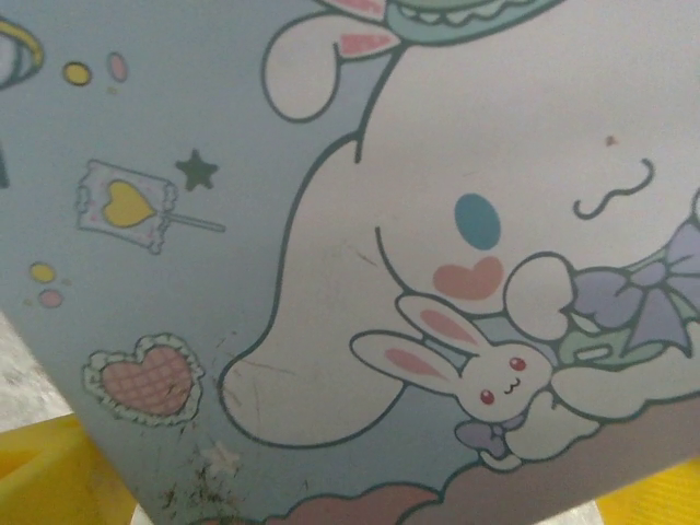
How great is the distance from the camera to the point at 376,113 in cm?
5.2

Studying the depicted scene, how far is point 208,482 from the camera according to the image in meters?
0.06

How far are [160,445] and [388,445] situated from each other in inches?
1.33

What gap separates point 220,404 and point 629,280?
0.06 m

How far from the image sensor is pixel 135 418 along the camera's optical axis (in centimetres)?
6.2

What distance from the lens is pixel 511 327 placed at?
0.06 metres

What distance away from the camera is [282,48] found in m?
0.05

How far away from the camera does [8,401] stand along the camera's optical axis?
16.5 centimetres

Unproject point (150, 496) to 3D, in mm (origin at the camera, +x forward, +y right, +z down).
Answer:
(66, -32, 36)

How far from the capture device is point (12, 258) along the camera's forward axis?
0.184ft

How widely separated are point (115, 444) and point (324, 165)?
0.05 meters

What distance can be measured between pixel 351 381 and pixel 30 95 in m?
0.05

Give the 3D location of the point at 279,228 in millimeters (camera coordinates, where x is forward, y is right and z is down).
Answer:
(55, -10, -4)

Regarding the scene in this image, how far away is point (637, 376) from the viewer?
0.06 metres

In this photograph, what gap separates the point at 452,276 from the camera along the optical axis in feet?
0.18

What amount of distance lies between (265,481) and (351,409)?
0.057 ft

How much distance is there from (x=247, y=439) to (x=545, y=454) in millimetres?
43

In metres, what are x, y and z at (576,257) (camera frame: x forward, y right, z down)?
(0.054, 0.028, -0.001)
